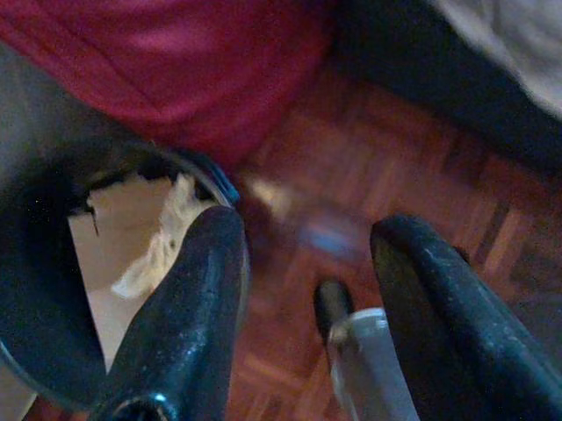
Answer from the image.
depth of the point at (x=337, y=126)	0.666 meters
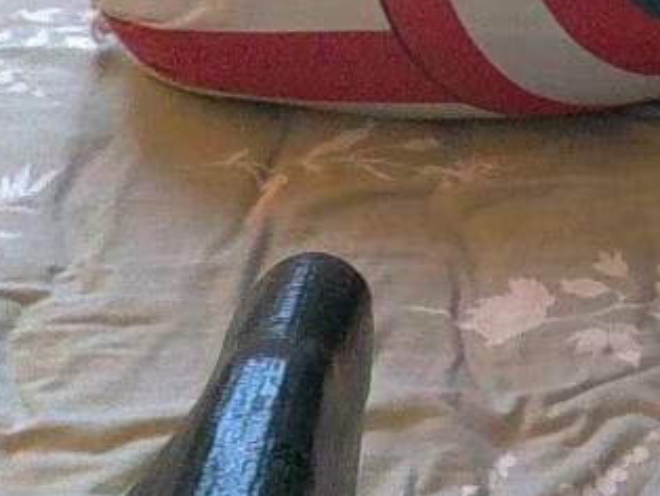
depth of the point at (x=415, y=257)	0.602 meters
